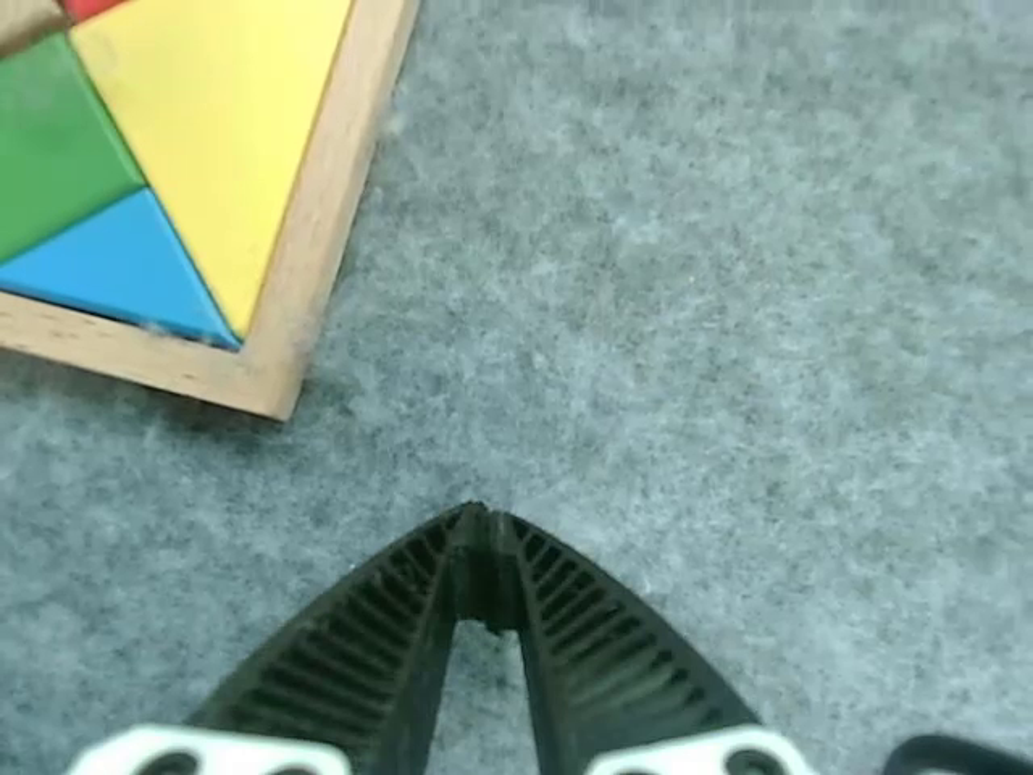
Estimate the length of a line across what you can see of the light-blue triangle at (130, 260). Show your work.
Real size ≈ 2.4 cm
Edges: (116, 319), (149, 189)
Size in the image = √((149 - 116)² + (319 - 189)²) = 134 px
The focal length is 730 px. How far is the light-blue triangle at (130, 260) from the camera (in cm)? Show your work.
Distance from the camera = focal length × real size / size in the image = 730 × 2.4 / 134 = 13.1 cm
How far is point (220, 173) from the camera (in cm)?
13.3
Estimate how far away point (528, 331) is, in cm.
14.1
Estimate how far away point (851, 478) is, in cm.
14.0
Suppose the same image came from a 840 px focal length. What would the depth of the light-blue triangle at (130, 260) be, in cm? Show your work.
Distance from the camera = focal length × real size / size in the image = 840 × 2.4 / 134 = 15.0 cm
